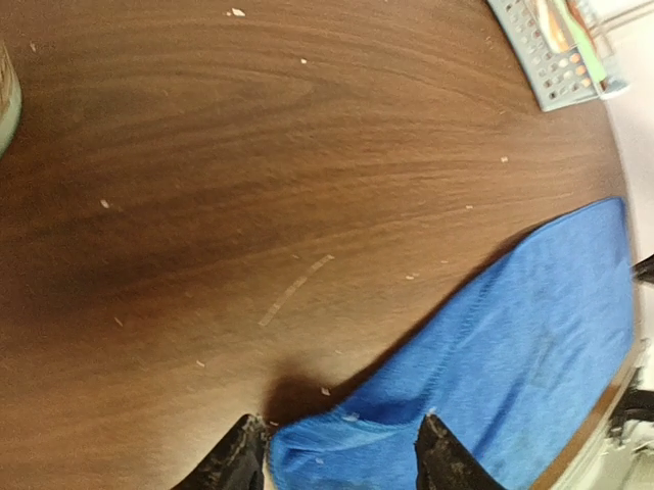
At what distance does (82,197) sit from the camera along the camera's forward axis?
0.133m

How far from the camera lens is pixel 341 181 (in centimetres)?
20.0

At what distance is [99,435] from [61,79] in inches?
7.26

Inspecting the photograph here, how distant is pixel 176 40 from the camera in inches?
6.17

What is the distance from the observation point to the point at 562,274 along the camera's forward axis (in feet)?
1.064

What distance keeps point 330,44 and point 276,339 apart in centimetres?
19.3

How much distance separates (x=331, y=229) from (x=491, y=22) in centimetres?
34.3

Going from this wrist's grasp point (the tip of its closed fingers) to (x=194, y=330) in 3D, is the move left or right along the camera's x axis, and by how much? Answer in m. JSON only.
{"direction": "left", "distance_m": 0.070}

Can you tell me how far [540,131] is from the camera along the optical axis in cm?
33.1

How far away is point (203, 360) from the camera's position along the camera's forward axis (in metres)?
0.156

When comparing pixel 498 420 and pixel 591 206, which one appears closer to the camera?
pixel 498 420

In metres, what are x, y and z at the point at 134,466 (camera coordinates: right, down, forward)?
(-0.102, 0.107, 0.131)

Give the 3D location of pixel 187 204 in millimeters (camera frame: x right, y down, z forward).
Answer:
(-73, -25, 158)

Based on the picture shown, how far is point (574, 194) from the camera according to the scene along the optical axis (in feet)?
1.189

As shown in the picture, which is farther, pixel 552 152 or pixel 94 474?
pixel 552 152

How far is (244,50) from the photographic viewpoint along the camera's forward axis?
0.579ft

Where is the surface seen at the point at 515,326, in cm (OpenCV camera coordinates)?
(15.8, 6.2, 27.0)

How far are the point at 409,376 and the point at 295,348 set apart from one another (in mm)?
79

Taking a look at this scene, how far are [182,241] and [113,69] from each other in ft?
0.343

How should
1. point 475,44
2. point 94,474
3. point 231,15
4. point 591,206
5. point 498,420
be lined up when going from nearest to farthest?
point 94,474, point 231,15, point 498,420, point 475,44, point 591,206

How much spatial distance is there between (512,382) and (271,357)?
22.1 centimetres

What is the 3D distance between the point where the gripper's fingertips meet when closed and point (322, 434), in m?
0.092

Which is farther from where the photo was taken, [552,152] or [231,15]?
[552,152]

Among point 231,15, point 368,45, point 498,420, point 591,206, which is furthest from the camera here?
point 591,206

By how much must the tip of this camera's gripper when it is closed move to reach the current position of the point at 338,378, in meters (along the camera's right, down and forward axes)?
(0.001, 0.018, 0.096)

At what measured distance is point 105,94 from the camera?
0.454ft

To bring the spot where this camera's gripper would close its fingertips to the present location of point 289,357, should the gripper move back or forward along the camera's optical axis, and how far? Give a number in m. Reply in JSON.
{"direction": "forward", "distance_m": 0.084}
